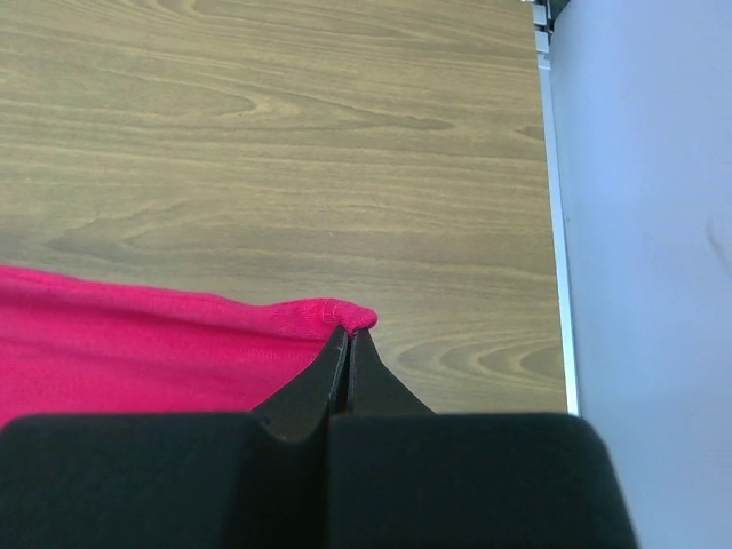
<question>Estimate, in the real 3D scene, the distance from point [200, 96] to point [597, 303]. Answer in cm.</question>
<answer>30.2 cm</answer>
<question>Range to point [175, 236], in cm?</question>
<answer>26.1 cm</answer>
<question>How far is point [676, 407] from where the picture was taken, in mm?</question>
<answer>245 mm</answer>
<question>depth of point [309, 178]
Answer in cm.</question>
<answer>28.6 cm</answer>
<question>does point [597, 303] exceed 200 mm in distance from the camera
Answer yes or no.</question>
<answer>yes</answer>
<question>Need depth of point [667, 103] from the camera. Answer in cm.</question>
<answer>27.4 cm</answer>
